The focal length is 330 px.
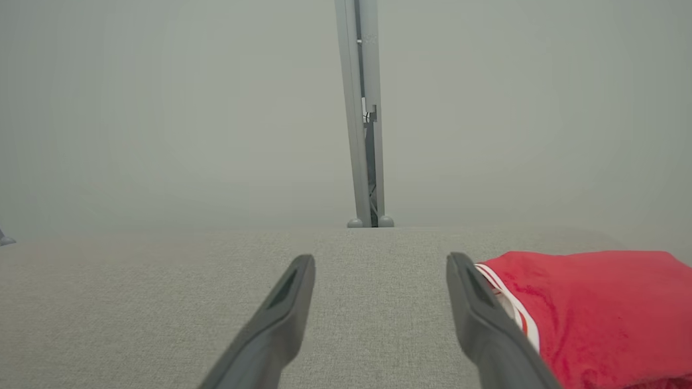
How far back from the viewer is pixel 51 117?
2.601ft

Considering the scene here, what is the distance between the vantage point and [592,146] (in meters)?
0.671

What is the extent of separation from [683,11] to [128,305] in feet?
3.240

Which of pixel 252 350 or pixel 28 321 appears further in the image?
pixel 28 321

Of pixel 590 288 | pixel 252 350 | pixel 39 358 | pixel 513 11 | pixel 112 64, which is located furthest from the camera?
pixel 112 64

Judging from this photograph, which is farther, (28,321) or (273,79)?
(273,79)

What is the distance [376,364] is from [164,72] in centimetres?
73.5

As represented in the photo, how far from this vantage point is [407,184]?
0.773 metres

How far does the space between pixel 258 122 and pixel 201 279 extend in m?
0.441

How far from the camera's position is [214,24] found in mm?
693

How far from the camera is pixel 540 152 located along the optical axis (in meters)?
0.693

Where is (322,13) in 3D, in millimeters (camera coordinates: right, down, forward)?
(-43, -339, 666)

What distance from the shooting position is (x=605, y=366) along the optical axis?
0.192 meters

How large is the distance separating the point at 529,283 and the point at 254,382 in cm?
27.3

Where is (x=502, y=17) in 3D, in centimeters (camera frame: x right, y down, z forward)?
(29.0, -32.8, 61.8)

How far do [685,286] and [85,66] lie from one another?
102.8cm

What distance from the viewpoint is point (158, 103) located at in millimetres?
760

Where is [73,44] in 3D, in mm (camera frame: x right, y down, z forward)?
(-551, -303, 730)

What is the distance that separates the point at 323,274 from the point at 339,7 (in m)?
0.523

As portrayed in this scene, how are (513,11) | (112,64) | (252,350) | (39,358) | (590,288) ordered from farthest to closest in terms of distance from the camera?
1. (112,64)
2. (513,11)
3. (39,358)
4. (590,288)
5. (252,350)

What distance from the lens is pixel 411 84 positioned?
2.265 feet

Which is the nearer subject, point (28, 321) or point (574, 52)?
point (28, 321)

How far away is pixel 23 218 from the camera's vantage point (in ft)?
2.974
